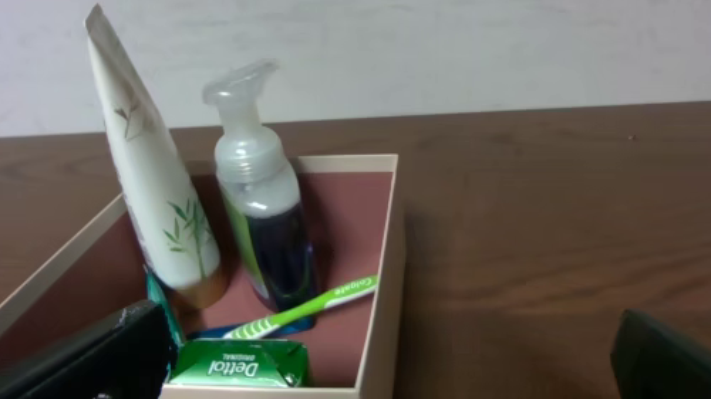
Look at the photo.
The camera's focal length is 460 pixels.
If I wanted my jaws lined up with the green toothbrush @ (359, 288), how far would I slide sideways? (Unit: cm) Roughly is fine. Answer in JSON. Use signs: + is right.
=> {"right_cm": -2}
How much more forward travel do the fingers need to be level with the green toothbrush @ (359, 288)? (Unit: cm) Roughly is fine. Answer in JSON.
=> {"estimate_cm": 19}
